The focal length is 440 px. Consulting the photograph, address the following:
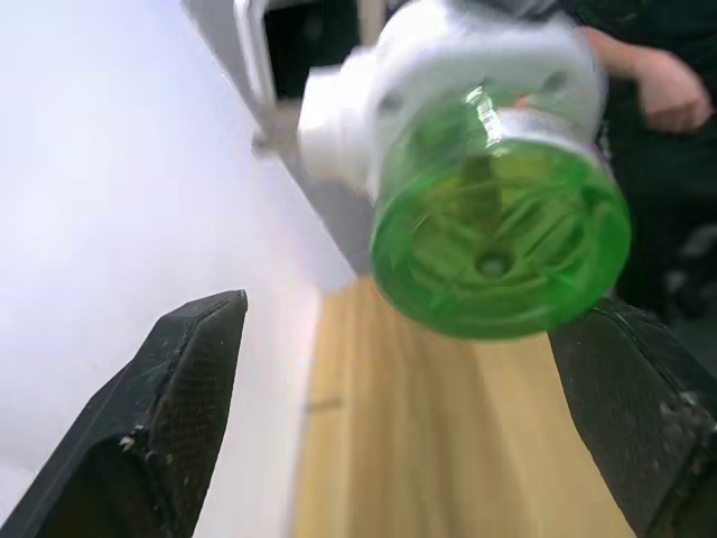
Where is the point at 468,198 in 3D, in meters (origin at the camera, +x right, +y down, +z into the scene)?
(0.017, -0.011, 0.069)

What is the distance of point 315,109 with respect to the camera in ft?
0.338

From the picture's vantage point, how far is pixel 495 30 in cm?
8.5

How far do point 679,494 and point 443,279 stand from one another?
0.045m

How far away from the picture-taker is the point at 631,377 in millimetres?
69

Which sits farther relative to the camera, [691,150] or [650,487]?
[691,150]

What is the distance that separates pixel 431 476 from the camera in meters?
0.338

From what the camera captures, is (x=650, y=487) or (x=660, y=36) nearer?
(x=650, y=487)

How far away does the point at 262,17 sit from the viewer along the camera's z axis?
0.497 feet

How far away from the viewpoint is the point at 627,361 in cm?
6.9

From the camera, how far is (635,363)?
2.66 inches

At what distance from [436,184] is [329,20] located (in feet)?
0.389

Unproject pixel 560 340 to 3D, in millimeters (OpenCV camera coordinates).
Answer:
(40, 14, 87)

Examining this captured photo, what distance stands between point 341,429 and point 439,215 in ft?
1.300

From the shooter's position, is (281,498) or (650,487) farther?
(281,498)

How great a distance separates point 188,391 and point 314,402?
1.393 ft

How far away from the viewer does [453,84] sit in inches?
3.36

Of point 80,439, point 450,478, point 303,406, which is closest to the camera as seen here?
point 80,439

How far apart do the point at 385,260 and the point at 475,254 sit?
0.015m

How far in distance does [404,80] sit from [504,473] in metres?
0.302

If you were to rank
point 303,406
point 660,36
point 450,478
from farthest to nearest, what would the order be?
point 660,36
point 303,406
point 450,478

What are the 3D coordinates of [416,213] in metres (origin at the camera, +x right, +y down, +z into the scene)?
(0.009, -0.009, 0.071)

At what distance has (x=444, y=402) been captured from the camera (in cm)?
39.1
